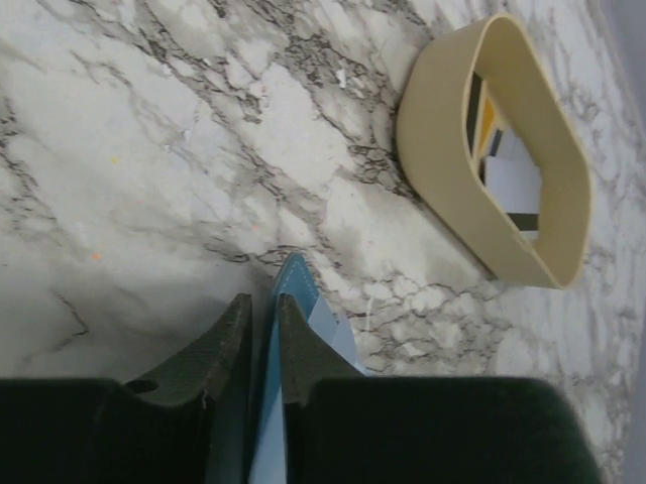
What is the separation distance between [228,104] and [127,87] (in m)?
0.04

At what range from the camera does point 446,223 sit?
271 mm

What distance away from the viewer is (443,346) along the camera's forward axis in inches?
11.15

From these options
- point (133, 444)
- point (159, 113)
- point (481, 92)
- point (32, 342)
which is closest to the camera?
point (133, 444)

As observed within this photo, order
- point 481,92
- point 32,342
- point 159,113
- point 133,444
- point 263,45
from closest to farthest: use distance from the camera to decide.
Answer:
1. point 133,444
2. point 32,342
3. point 159,113
4. point 263,45
5. point 481,92

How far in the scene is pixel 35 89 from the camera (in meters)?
0.12

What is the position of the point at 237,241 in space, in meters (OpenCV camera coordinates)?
(-0.034, 0.000, 0.173)

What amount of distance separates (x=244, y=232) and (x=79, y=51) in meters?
0.08

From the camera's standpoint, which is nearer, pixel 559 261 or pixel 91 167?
pixel 91 167

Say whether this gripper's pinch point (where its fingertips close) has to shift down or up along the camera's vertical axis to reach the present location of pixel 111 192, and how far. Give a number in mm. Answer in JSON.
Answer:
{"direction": "up", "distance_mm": 37}

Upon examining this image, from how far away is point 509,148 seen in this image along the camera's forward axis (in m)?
0.31

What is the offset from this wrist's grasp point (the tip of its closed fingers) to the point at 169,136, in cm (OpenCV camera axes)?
(-3.5, -5.8, 0.5)

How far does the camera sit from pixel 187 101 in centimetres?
15.7

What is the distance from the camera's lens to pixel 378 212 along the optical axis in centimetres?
23.4

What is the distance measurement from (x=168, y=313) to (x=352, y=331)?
0.10 meters

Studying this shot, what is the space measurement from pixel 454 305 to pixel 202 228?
0.19m

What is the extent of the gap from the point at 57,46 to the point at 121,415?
0.435ft

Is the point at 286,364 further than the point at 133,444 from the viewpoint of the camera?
Yes

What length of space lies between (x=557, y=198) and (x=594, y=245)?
0.19 m

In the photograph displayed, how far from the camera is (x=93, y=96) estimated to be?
0.440 ft

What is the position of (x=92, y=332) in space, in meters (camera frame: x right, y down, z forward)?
(-0.075, 0.029, 0.135)

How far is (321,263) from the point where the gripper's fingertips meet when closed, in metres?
0.06

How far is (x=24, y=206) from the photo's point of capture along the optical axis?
121 mm

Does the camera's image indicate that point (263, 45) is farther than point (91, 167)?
Yes

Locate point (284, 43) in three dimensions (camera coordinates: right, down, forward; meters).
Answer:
(-0.017, -0.085, 0.188)

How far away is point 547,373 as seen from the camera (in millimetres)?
408

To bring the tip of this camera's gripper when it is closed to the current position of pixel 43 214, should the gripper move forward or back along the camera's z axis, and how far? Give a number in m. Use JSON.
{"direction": "back", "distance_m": 0.023}
